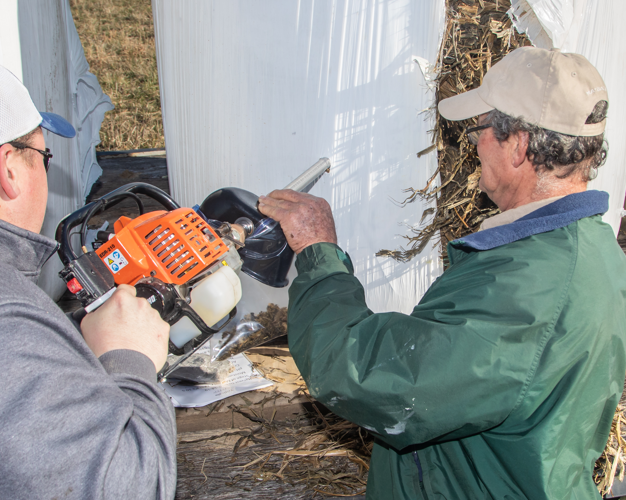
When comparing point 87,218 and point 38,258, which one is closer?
point 38,258

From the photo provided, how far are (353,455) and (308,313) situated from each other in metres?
0.61

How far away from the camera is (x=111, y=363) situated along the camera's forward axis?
130cm

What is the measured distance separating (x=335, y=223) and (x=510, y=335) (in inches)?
46.1

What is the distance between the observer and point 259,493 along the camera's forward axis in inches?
76.4

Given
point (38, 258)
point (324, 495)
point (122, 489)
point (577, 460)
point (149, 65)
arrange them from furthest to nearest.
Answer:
point (149, 65), point (324, 495), point (577, 460), point (38, 258), point (122, 489)

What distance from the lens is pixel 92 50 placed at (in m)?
10.4

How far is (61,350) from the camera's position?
1105mm

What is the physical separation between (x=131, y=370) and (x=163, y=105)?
1919 mm

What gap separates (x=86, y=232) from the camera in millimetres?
2214

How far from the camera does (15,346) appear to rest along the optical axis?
41.3 inches

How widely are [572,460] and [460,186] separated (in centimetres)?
111

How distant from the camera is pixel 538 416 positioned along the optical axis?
4.84 feet

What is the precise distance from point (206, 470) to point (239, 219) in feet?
2.47

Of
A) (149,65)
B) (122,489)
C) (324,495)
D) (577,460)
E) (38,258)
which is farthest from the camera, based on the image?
(149,65)

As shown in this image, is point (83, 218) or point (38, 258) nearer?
point (38, 258)

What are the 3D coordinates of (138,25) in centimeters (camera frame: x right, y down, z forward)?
(-286, -367, 1203)

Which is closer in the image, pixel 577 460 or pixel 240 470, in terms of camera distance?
pixel 577 460

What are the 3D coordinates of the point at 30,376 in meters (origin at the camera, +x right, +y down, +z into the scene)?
(-0.40, 0.18, 1.04)

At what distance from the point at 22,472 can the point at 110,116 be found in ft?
23.1

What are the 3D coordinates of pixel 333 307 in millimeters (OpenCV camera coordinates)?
(45, 126, 1644)

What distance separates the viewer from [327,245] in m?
1.86

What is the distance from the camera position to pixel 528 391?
1.42 metres
